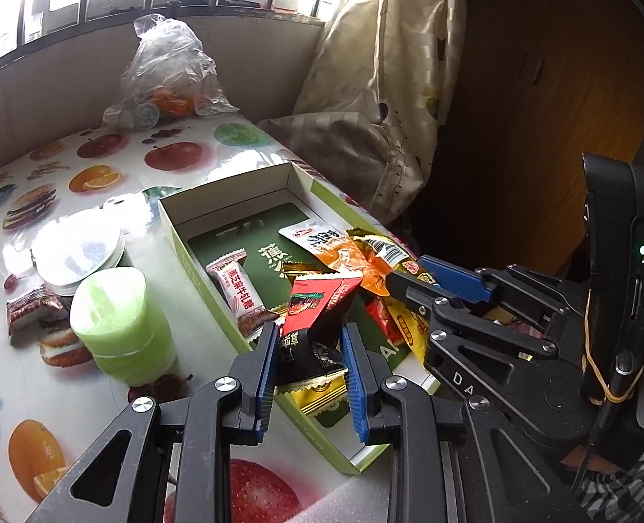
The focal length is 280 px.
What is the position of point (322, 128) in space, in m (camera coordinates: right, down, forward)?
(0.004, -0.298, 0.575)

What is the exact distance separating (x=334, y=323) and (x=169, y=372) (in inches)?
4.73

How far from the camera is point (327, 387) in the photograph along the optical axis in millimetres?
160

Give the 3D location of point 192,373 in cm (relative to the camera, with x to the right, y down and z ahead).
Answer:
(-8.4, 7.4, 15.7)

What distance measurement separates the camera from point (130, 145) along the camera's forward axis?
31.8 cm

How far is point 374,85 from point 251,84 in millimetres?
292

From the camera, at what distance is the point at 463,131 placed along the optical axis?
0.691m

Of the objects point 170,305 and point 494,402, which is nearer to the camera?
point 494,402

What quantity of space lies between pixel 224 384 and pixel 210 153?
13.50 inches

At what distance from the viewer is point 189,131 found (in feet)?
1.219

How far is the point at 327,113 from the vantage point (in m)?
0.583

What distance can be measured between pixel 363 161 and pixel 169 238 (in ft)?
1.638

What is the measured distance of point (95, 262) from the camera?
0.125 m

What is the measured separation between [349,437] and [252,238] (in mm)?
182

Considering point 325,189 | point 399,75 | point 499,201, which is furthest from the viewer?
point 499,201

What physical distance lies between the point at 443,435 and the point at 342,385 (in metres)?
0.106

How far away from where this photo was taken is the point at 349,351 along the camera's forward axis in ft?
0.324

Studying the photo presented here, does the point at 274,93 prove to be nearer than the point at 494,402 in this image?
No

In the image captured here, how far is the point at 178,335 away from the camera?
0.566ft

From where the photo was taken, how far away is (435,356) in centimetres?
10.9

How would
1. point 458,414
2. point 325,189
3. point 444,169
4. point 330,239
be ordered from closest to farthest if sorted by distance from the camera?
point 458,414
point 330,239
point 325,189
point 444,169

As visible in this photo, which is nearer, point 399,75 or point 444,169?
point 399,75

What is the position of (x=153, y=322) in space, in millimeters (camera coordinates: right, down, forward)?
(-88, 32, 123)
